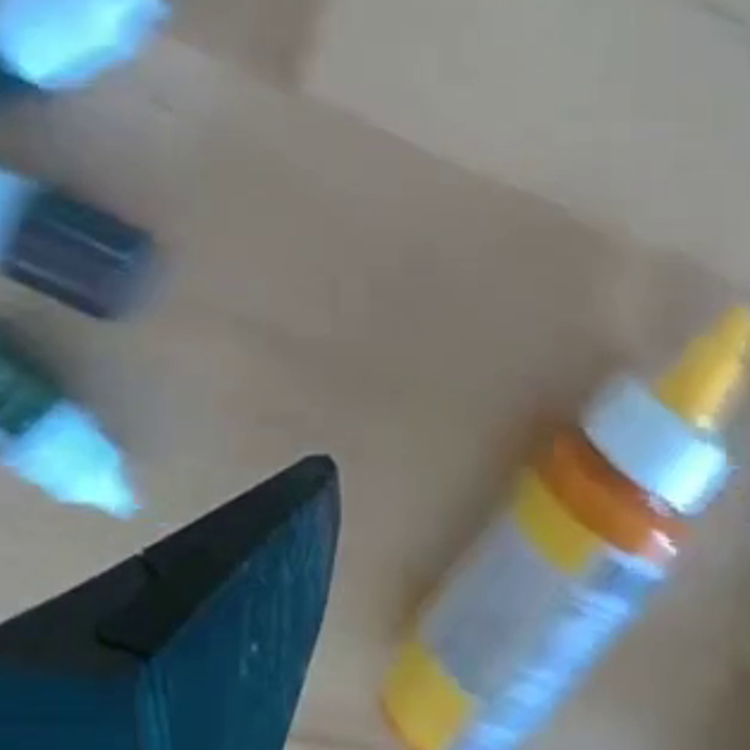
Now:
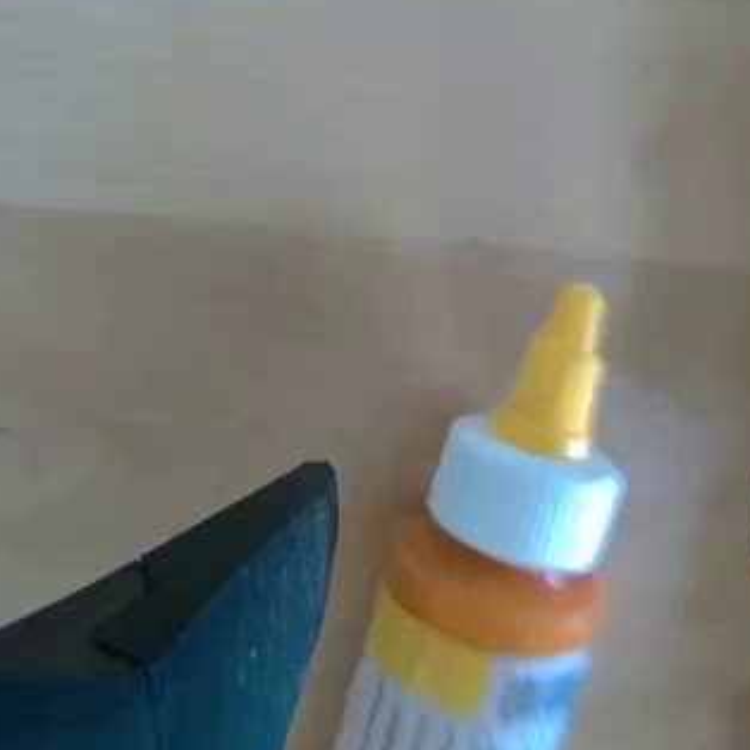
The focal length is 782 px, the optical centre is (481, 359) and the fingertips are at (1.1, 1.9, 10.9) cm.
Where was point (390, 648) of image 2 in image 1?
[528, 512]
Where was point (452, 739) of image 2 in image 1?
[548, 587]
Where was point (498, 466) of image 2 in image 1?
[644, 413]
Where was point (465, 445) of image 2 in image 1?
[626, 390]
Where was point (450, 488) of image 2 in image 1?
[609, 417]
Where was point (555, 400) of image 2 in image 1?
[700, 384]
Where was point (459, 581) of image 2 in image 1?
[595, 482]
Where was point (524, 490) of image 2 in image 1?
[657, 436]
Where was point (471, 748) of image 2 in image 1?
[565, 597]
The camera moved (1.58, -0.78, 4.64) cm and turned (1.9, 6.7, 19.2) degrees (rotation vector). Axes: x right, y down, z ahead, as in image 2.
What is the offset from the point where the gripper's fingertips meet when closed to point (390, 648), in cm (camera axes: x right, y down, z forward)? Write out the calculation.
Match in image 1: (528, 512)
Lens distortion: small
With the camera's turn undone = (528, 512) rotated by (-1.9, -6.7, -19.2) degrees = (490, 529)
Shift in y = 529 - 648 = -119 px
Pixels from centre = 529 - 359 = 170 px
Depth = (focal length × move down - pixels from centre × move ahead) / shift = (782 × (-0.78) - 170 × 4.64) / (-119) = (-609.96 - 788.8) / (-119) = -1398.76 / (-119) = 11.8 cm
Right of the camera = (x - centre x) × depth / focal length = (390 - 481) × 11.8 / 782 = -1.4 cm
Down from the camera = (y - centre y) × depth / focal length = (648 - 359) × 11.8 / 782 = 4.4 cm
From the fingertips = (right, down, depth) - fingertips = (-1.4, 4.4, 11.8) - (1.1, 1.9, 10.9) = (-2.5, 2.5, 0.9) cm
Would closing now pinch that exact spot? no
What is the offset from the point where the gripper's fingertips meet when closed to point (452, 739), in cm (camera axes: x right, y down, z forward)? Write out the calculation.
Match in image 1: (548, 587)
Lens distortion: small
With the camera's turn undone = (548, 587) rotated by (-1.9, -6.7, -19.2) degrees = (534, 593)
Shift in y = 593 - 739 = -146 px
Pixels from centre = 593 - 359 = 234 px
Depth = (focal length × move down - pixels from centre × move ahead) / shift = (782 × (-0.78) - 234 × 4.64) / (-146) = (-609.96 - 1085.76) / (-146) = -1695.72 / (-146) = 11.6 cm
Right of the camera = (x - centre x) × depth / focal length = (452 - 481) × 11.6 / 782 = -0.4 cm
Down from the camera = (y - centre y) × depth / focal length = (739 - 359) × 11.6 / 782 = 5.6 cm
From the fingertips = (right, down, depth) - fingertips = (-0.4, 5.6, 11.6) - (1.1, 1.9, 10.9) = (-1.5, 3.7, 0.7) cm
Would closing now pinch that exact spot? no
